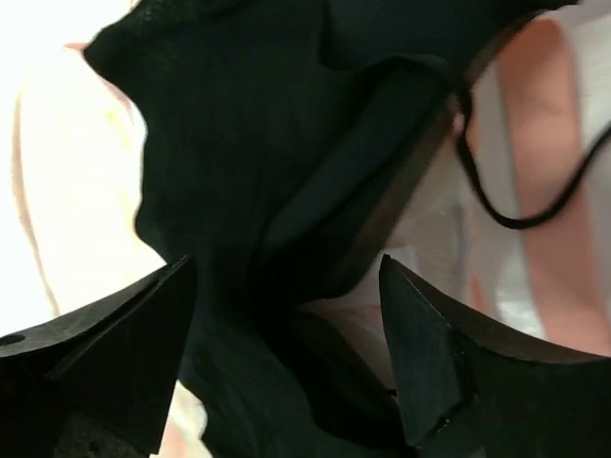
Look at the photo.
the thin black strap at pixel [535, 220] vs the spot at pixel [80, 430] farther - the thin black strap at pixel [535, 220]
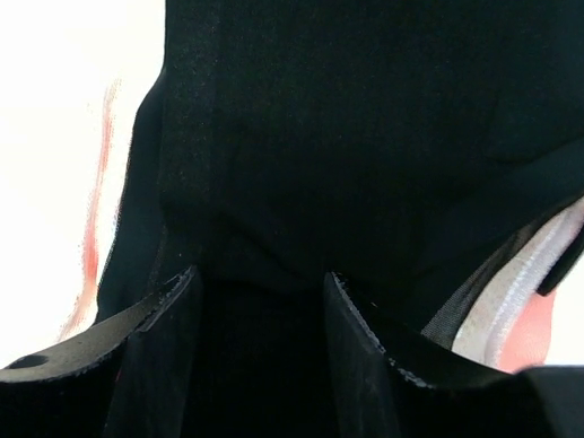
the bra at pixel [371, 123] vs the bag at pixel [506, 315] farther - the bag
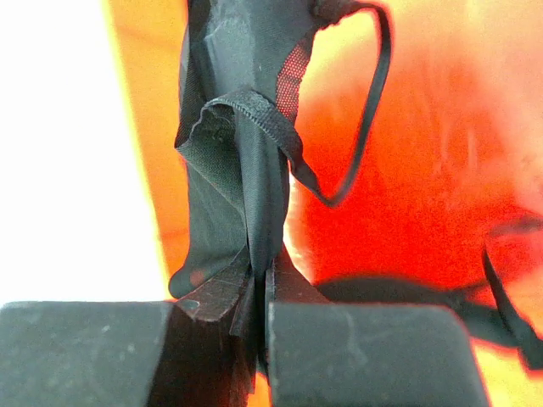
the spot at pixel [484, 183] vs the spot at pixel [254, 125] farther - the spot at pixel [484, 183]
